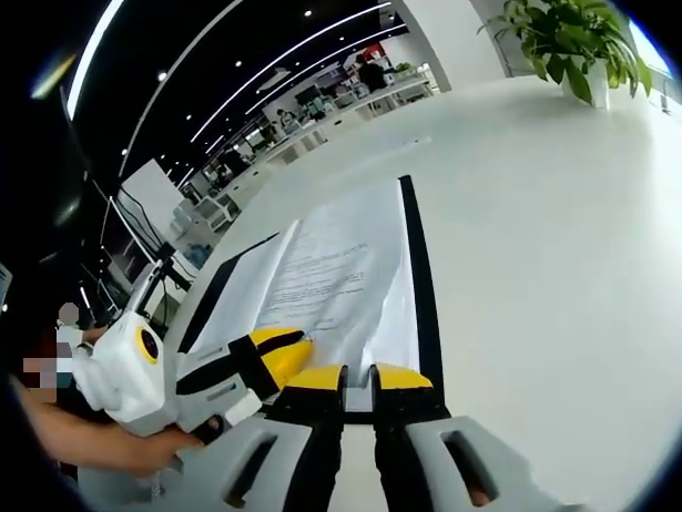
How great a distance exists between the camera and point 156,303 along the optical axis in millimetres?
1544

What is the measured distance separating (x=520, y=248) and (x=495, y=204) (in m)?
0.07

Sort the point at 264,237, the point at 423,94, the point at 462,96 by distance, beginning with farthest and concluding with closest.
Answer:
1. the point at 423,94
2. the point at 462,96
3. the point at 264,237

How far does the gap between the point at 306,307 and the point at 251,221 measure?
542 millimetres

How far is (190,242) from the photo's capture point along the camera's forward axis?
344.9 cm

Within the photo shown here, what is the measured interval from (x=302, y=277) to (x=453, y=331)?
0.18 meters

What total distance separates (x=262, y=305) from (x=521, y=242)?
29.1 centimetres

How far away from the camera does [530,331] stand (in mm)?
107

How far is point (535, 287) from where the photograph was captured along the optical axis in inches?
4.84

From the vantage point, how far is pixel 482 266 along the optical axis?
0.16 m

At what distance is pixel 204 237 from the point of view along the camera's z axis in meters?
3.27

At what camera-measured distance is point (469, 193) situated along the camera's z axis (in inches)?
9.11

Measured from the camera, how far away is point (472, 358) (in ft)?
0.40

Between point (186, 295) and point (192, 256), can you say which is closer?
point (186, 295)

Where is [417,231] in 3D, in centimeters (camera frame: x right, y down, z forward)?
(7.9, -2.6, 23.4)

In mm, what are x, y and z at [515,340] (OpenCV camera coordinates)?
(109, 53, 110)

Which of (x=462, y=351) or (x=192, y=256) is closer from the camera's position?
(x=462, y=351)

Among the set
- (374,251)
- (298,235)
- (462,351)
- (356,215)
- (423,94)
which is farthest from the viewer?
(423,94)

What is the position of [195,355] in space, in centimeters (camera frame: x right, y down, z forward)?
(-13.3, 8.8, 16.8)

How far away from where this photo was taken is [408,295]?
17.6 centimetres

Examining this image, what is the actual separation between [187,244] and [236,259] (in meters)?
3.89

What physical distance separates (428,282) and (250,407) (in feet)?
0.56

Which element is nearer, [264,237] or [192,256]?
[264,237]
